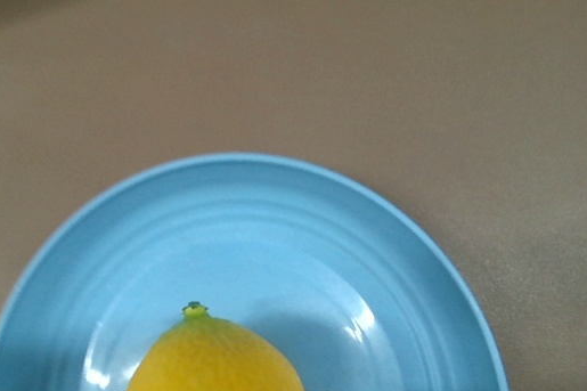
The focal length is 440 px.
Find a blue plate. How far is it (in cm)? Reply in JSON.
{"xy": [292, 252], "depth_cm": 18.5}
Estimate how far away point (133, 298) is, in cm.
19.2
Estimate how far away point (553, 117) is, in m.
0.187
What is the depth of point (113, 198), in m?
0.186
